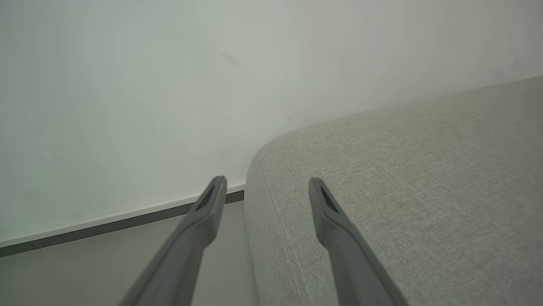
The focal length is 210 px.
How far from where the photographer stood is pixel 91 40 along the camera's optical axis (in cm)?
41.3

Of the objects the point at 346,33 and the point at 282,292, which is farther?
the point at 346,33

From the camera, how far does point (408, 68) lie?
596mm

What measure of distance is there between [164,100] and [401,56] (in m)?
0.617

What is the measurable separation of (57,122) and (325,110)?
65.9 cm

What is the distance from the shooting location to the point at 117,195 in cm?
59.0

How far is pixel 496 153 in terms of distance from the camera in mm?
194

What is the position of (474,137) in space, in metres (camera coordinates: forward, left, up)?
(0.222, -0.219, 0.017)

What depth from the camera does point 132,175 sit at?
0.570 metres

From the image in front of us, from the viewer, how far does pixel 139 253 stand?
0.561 meters

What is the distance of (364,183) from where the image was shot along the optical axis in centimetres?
20.5

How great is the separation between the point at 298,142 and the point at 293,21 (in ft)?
1.066

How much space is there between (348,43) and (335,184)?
45.0 centimetres

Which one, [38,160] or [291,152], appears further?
[38,160]

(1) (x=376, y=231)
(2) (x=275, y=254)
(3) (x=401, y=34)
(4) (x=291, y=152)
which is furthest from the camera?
(3) (x=401, y=34)

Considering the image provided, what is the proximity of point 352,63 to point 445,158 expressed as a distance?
427 mm

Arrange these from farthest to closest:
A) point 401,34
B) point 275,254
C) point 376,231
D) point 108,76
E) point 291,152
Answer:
point 401,34, point 108,76, point 291,152, point 275,254, point 376,231

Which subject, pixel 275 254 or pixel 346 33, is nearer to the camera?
pixel 275 254

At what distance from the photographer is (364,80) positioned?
1.930ft

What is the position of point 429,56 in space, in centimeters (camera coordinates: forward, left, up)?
(58.8, -43.6, 26.8)

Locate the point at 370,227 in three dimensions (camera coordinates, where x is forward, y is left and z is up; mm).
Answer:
(166, -81, -61)

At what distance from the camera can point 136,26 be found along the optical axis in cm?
42.1

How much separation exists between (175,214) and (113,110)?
34.9cm
